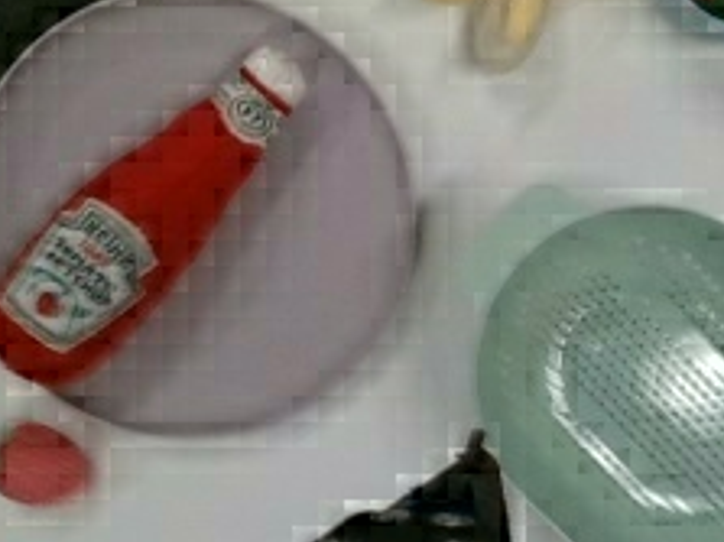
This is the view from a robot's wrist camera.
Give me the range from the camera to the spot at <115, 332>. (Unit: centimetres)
54.2 cm

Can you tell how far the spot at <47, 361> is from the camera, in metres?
0.534 m

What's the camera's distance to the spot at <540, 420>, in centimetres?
55.8 cm

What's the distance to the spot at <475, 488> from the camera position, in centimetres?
13.9 cm

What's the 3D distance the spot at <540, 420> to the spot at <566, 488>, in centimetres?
4.1 cm

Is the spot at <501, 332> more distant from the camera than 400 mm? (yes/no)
yes

